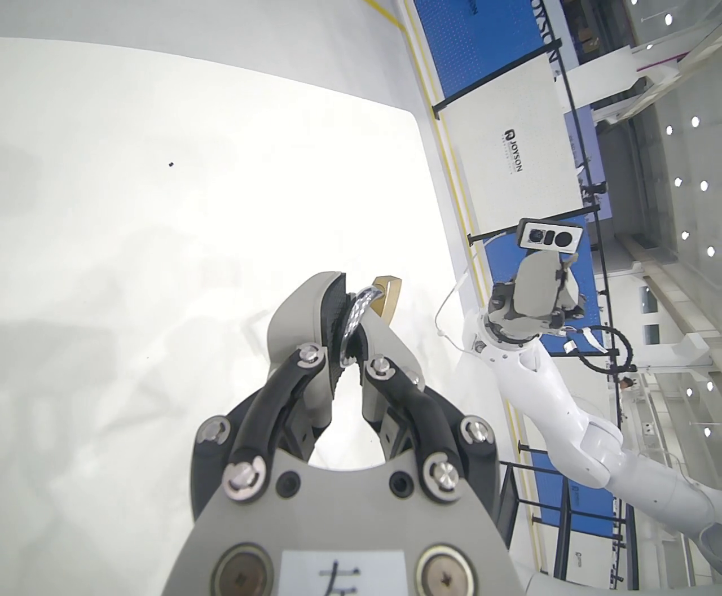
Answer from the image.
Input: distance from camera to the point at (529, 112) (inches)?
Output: approximately 92.8 inches
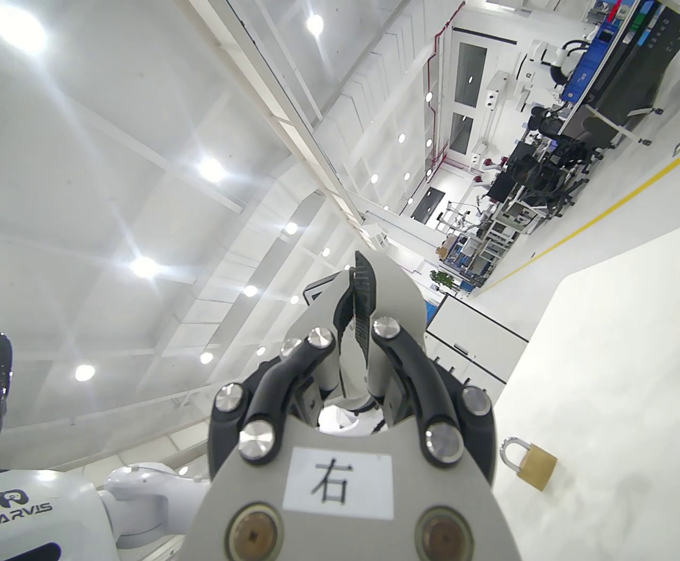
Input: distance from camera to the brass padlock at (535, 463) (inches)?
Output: approximately 11.7 inches
